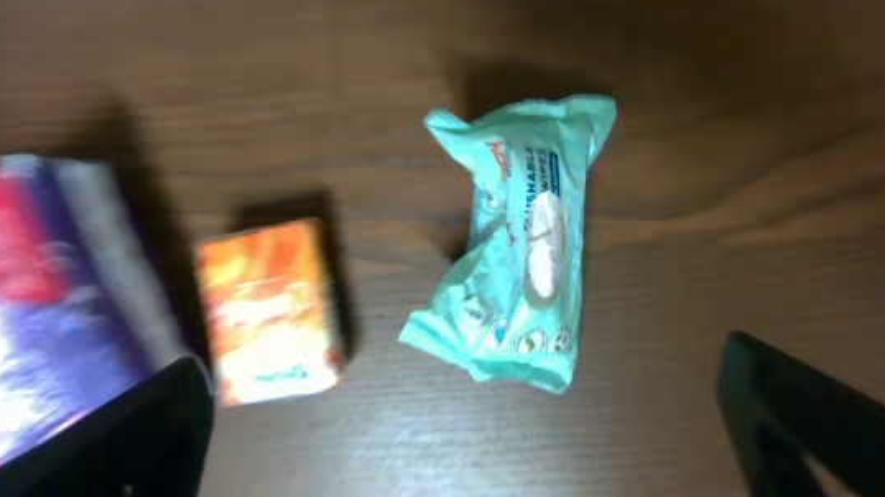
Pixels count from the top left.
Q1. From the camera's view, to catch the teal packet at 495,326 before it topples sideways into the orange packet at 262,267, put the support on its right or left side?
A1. Left.

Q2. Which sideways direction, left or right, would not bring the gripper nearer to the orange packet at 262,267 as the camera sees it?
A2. Right.

